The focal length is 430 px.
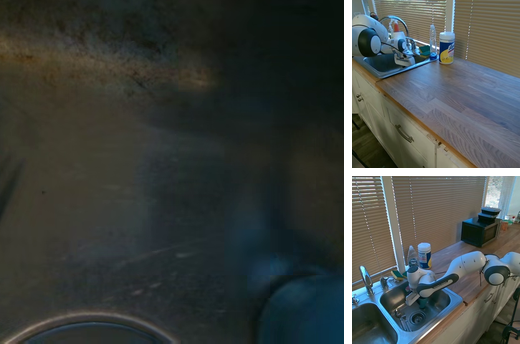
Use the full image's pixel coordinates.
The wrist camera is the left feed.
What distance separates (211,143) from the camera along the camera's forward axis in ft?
0.589

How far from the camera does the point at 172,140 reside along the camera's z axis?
0.178m

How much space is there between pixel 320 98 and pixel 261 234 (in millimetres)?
63

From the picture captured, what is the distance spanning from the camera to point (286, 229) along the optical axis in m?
0.181

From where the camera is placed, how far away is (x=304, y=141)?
0.599ft

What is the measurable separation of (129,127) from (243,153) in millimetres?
49

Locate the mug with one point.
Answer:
(336, 309)

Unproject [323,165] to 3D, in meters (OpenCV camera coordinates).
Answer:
(0.065, -0.003, 0.183)

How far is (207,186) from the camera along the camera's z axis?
0.587 ft

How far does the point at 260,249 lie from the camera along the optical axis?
0.180m

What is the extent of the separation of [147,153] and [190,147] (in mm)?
18

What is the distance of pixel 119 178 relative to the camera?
176mm

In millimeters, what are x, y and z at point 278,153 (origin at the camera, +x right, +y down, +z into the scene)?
(45, -8, 182)

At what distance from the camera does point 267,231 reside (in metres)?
0.180
